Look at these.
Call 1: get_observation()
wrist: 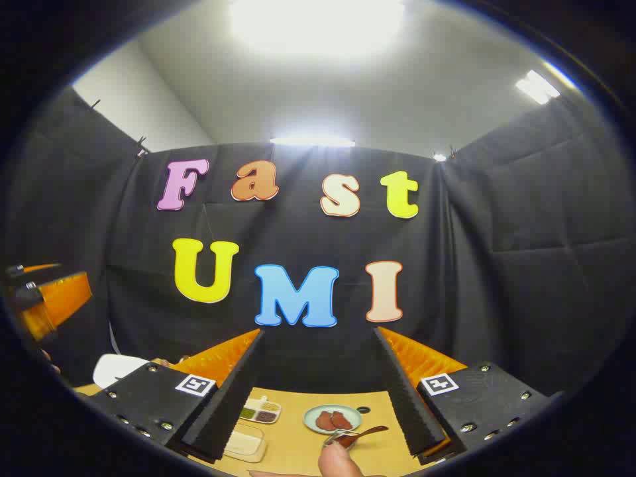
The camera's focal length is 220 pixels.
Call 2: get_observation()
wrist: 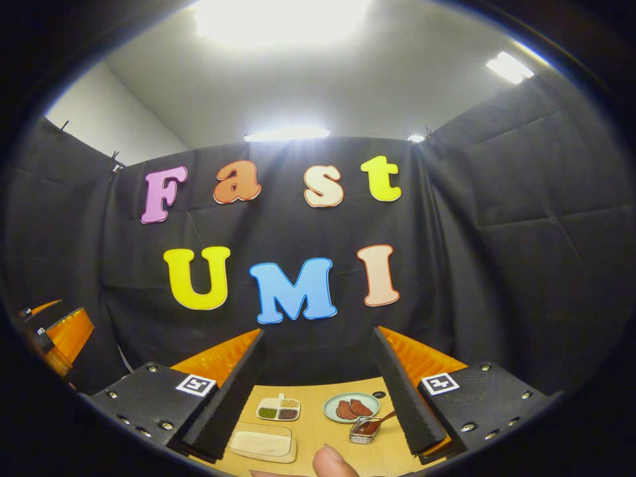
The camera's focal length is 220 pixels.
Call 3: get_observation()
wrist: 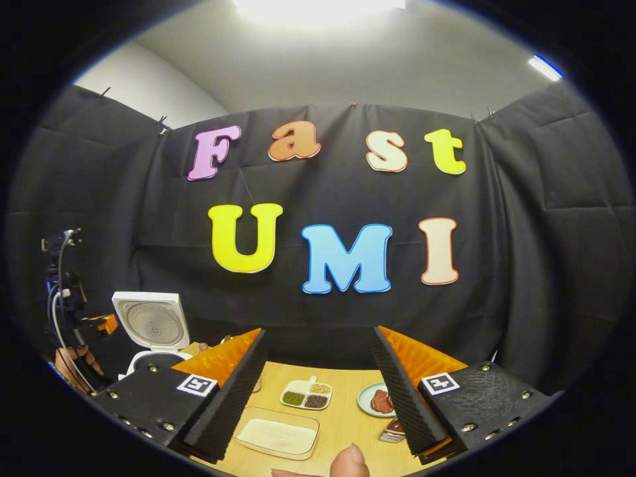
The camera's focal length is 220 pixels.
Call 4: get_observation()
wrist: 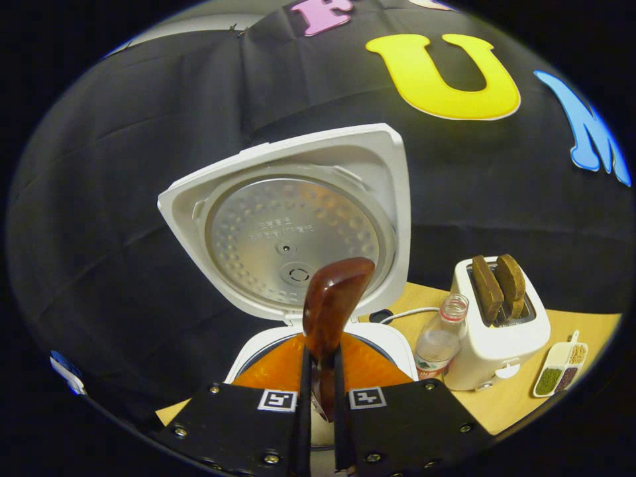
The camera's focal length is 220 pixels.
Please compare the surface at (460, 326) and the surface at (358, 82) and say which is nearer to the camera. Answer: The surface at (460, 326) is the nearer one.
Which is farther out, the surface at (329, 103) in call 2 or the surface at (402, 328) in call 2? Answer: The surface at (329, 103) in call 2 is further away.
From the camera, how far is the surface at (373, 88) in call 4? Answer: It's roughly 0.345 m from the lens.
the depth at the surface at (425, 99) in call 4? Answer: Estimated at 0.296 m.
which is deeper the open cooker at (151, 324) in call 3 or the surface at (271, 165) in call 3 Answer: The more distant is the surface at (271, 165) in call 3.
